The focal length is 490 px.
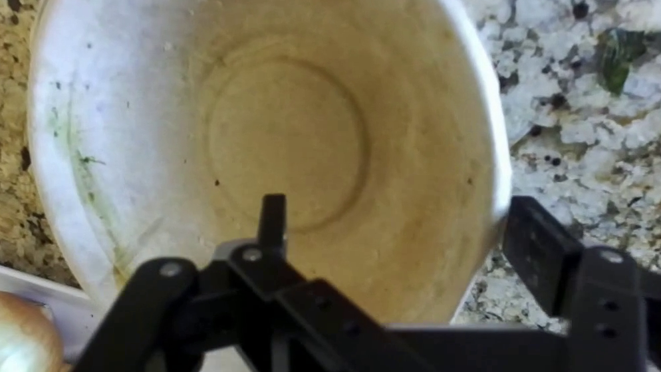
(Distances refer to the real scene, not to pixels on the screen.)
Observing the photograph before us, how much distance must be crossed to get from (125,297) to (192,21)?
16.1 centimetres

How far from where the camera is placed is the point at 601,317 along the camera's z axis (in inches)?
3.64

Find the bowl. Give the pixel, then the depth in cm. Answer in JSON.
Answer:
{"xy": [292, 139], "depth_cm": 23.6}

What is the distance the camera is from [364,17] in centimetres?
19.6

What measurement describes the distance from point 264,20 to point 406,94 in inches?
2.92

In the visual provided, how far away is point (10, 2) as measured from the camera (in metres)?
0.281

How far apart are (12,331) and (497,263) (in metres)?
0.300

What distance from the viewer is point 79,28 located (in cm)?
20.7

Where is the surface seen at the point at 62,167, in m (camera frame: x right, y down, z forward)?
(-0.128, -0.009, 0.228)

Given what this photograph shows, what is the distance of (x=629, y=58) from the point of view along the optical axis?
203 millimetres

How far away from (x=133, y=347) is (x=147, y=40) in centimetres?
17.8

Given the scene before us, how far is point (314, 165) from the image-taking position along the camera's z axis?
235 millimetres

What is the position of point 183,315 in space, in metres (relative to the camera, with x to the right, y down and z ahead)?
(-0.032, 0.028, 0.105)

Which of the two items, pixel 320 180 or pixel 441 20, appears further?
pixel 320 180

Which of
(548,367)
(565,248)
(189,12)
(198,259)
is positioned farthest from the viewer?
(198,259)

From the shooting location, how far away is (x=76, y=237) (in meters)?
0.230

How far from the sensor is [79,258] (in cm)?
22.9

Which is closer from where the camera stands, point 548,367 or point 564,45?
point 548,367
